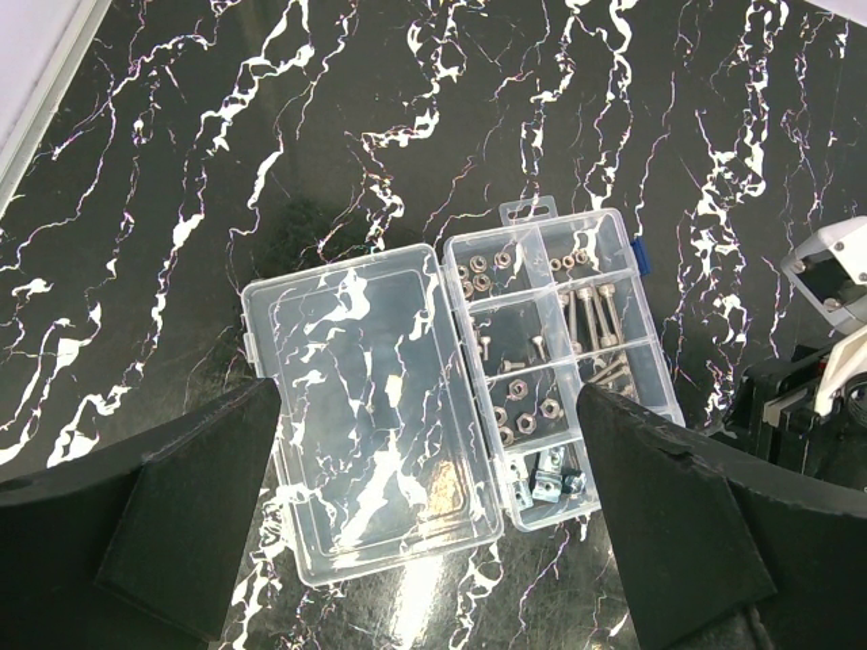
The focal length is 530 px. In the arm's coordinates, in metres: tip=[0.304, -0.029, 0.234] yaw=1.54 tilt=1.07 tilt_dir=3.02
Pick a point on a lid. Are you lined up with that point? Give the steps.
Lid: pixel (381, 457)
Going straight down, the gripper lands at: (376, 418)
Offset right in the image ≈ 0.004 m
Offset up in the image ≈ -0.026 m
Image right, in the arm's axes = (cos(yaw), sin(yaw)) = (cos(1.54), sin(1.54)) = (0.031, 1.000)
Image up, in the arm's axes = (-sin(yaw), cos(yaw)) = (-1.000, 0.031)
Move = offset right × image right + offset up × image up = 0.004 × (0.031, 1.000) + (-0.026) × (-1.000, 0.031) = (0.026, 0.003) m
New position = tip + move = (0.304, -0.029) + (0.026, 0.003) = (0.330, -0.026) m
Distance to move = √(0.026² + 0.003²) = 0.026 m
Lined up (within 0.02 m)? 0.026 ≥ 0.02, so no
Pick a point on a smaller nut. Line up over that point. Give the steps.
Smaller nut: pixel (524, 420)
Going straight down, the gripper lands at: (376, 418)
Offset right in the image ≈ 0.106 m
Offset up in the image ≈ 0.000 m
Image right, in the arm's axes = (cos(yaw), sin(yaw)) = (cos(1.54), sin(1.54)) = (0.031, 1.000)
Image up, in the arm's axes = (-sin(yaw), cos(yaw)) = (-1.000, 0.031)
Move = offset right × image right + offset up × image up = 0.106 × (0.031, 1.000) + 0.000 × (-1.000, 0.031) = (0.003, 0.106) m
New position = tip + move = (0.304, -0.029) + (0.003, 0.106) = (0.307, 0.077) m
Distance to move = √(0.003² + 0.106²) = 0.106 m
Lined up already (within 0.02 m)? 0.106 ≥ 0.02, so no
